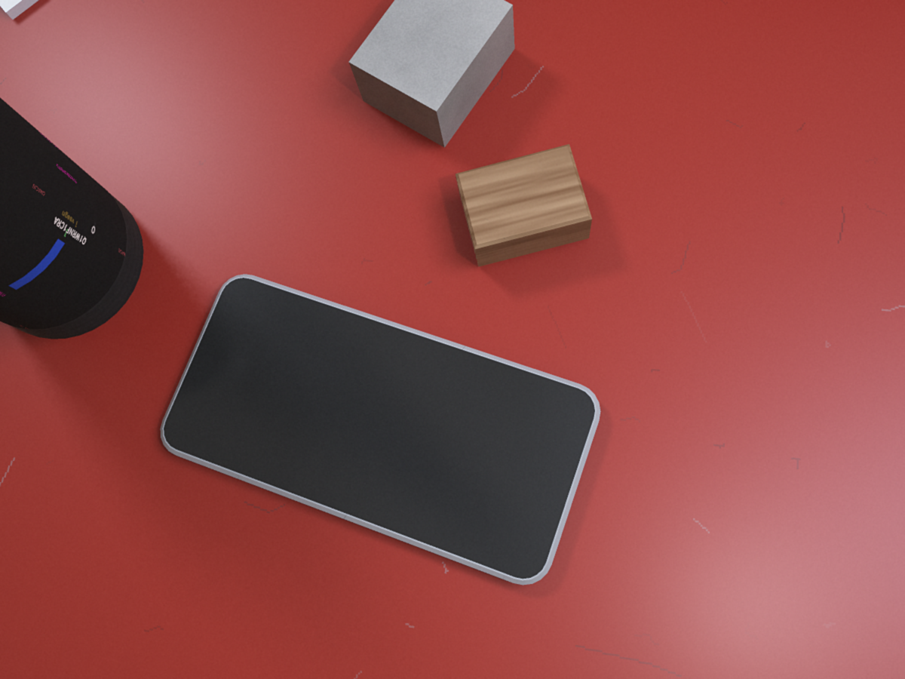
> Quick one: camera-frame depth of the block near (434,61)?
Approx. 32.5cm
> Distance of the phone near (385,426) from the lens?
Approx. 31.4cm
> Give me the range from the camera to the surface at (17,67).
Approx. 37.6cm
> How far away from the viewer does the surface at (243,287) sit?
Approx. 33.2cm
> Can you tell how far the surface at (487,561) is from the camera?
Approx. 29.9cm
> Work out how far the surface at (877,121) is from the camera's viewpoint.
Approx. 33.3cm
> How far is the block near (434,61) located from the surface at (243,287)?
Approx. 11.1cm
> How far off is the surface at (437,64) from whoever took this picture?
Approx. 32.5cm
